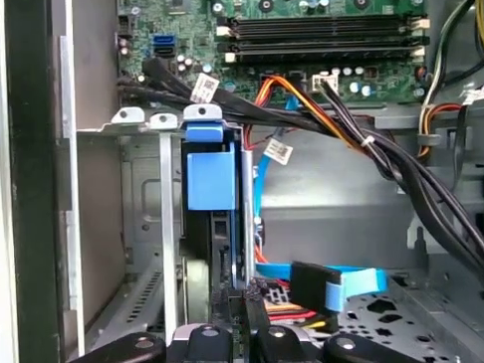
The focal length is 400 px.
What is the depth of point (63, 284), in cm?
17.1
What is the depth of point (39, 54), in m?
0.164
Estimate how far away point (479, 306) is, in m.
0.254
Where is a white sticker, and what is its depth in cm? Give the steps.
Pixel: (277, 150)
Edges: (267, 145), (289, 157)
Size in the image = sqrt((289 - 267)^2 + (157 - 145)^2) = 25 px
True size: about 1.8 cm
Depth = focal length * true size / size in the image = 400 * 1.8 / 25 = 28.8 cm
